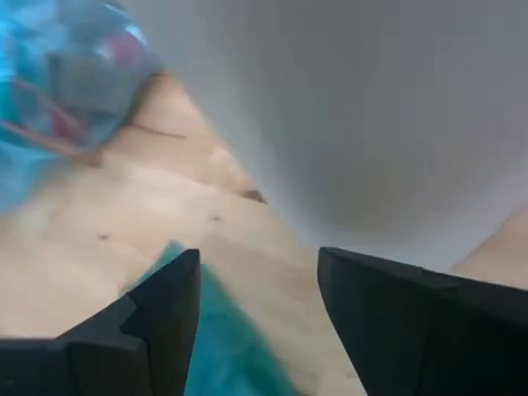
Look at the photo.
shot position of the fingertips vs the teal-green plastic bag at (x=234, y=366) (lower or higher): Higher
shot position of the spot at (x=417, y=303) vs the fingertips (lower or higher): Lower
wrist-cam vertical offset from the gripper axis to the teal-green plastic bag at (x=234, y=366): Down by 6.1 inches
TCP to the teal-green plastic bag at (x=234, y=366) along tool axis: 4.3 inches
